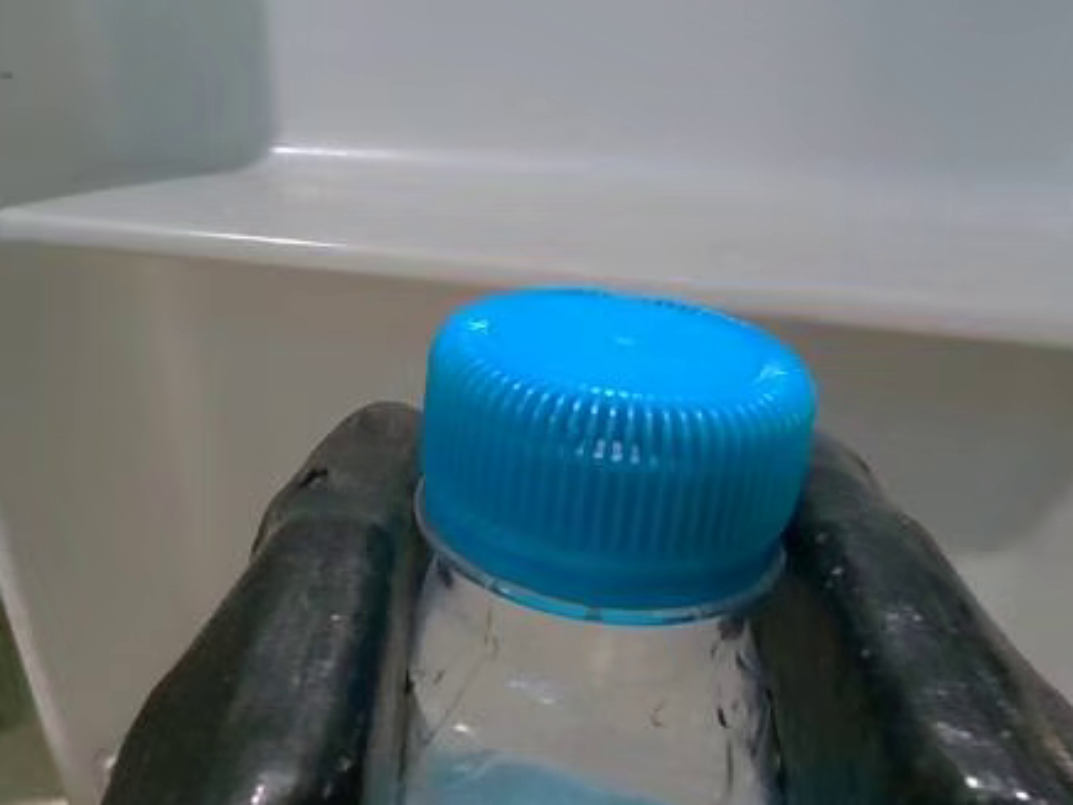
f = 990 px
A gripper closing on the blue cap needs an opening of about one inch.
